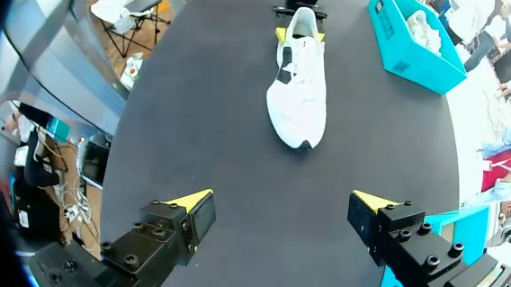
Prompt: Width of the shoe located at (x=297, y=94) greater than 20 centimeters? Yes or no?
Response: No.

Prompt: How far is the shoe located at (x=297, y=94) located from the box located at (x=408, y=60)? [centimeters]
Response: 36.2

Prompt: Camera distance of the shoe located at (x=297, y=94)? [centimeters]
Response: 32.2

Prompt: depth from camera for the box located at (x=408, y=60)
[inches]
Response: 16.5

